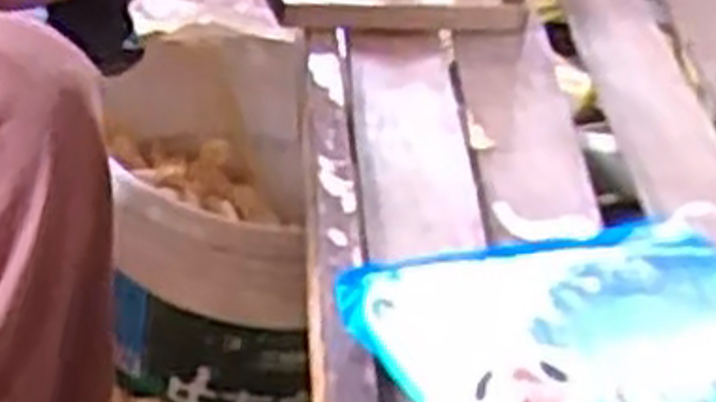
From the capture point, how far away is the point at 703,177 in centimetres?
72.2

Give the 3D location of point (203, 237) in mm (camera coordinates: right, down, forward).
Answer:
(-92, 22, 777)

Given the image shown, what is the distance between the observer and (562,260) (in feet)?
1.893

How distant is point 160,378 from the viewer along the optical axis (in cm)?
85.7

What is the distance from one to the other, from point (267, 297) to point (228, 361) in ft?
0.223

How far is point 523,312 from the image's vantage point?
538 millimetres

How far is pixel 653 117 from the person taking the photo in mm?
762

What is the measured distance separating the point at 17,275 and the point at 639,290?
0.263 m

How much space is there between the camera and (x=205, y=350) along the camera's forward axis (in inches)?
32.77

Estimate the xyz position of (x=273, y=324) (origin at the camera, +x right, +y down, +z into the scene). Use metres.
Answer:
(-0.052, 0.076, 0.806)

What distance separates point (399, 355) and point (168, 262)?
0.313 metres

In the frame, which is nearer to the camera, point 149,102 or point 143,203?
point 143,203

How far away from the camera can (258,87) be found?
37.68 inches

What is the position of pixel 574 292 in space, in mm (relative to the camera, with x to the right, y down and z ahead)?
(88, 38, 554)

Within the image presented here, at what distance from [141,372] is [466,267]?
1.212 feet

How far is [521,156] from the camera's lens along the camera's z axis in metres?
0.706

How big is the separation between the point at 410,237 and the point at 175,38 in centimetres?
38.3

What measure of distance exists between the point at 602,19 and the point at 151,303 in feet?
1.093

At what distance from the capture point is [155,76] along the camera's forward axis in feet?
3.022
